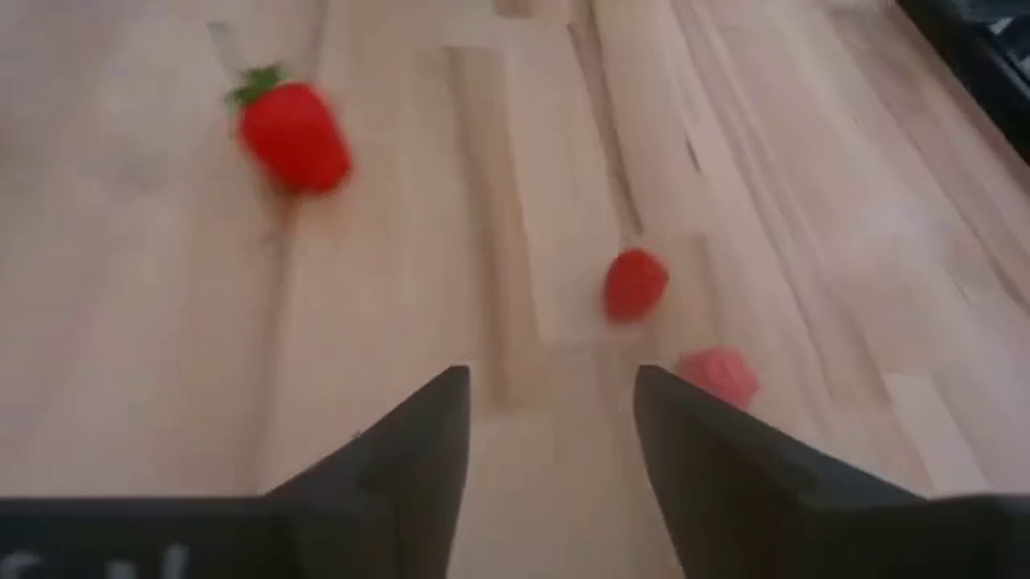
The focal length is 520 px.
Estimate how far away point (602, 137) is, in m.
0.26
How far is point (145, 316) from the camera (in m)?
0.18
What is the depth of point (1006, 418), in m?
0.20
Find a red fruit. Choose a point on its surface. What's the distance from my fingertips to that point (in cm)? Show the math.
Where the fingertips would meet: pixel (561, 380), depth ≈ 10.9 cm
Red fruit: pixel (638, 274), depth ≈ 19.2 cm
Ahead = object depth - fingertip depth = 19.2 - 10.9 = 8.3 cm
Right of the fingertips ≈ 3.6 cm
Down from the fingertips ≈ -2.5 cm
Total distance = √(ahead² + right² + down²) = √(8.3² + 3.6² + (-2.5)²) = 9.4 cm
